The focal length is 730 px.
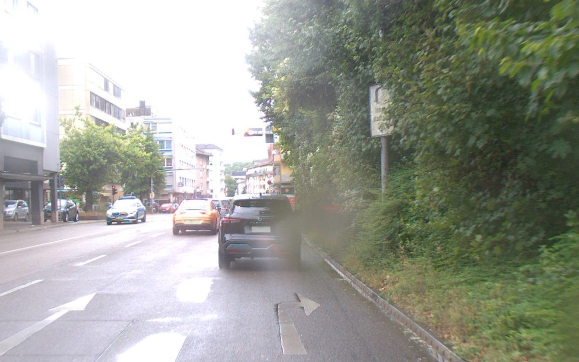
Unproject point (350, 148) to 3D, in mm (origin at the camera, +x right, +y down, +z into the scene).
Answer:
(1168, -592, 14066)

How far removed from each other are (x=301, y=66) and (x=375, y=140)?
4097 mm

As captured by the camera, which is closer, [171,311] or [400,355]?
[400,355]

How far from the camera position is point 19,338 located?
8042 millimetres

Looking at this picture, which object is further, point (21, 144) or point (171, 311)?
point (21, 144)

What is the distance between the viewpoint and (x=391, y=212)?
1232 cm

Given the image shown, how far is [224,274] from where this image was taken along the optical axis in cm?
1498

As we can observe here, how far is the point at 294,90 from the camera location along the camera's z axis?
1735 centimetres

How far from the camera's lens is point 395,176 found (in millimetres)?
12888

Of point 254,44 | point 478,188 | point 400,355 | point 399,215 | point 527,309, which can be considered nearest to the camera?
point 527,309

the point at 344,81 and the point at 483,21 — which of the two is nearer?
the point at 483,21

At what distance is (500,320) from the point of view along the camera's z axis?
6658mm

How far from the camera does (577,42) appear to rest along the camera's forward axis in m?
4.37

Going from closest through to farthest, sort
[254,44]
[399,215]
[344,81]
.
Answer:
[399,215] → [344,81] → [254,44]

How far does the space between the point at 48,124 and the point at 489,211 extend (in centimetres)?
4329

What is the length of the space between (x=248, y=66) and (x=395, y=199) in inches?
940

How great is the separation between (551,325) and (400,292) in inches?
172

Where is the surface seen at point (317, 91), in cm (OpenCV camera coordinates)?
(71, -216, 1872)

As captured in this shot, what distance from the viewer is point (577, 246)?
6.58 metres

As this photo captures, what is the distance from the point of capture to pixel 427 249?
394 inches

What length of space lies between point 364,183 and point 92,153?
49378 millimetres

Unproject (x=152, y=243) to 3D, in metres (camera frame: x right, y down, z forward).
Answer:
(-4.54, 1.97, 24.27)

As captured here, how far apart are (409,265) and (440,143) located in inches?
148
